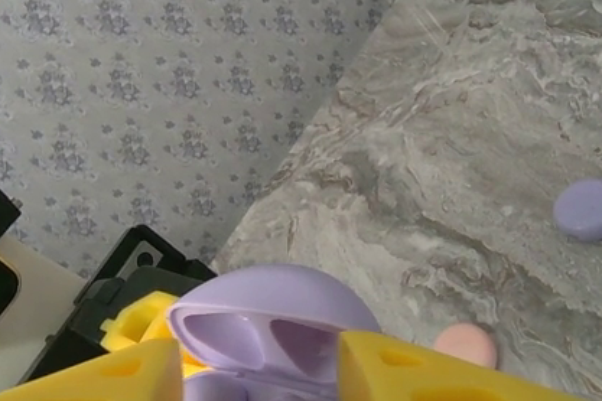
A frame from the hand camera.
**If the image were flipped only top to bottom, which side of the lilac disc would the earbud near (215, 400) be on, right or left?**
left

**Suppose a gust pushed the lilac disc rightward in the camera's view. Would that bring it nearer to the earbud near (215, 400) side to side?**
no

**To make 'the lilac disc is ___ the camera than the earbud near (215, 400)' true, which would you put in the blank, farther from or closer to?**
farther from

**Sorting objects by depth in ascending order, with depth measured from the camera, which comes first, the lilac disc or the earbud near (215, 400)?**
the earbud

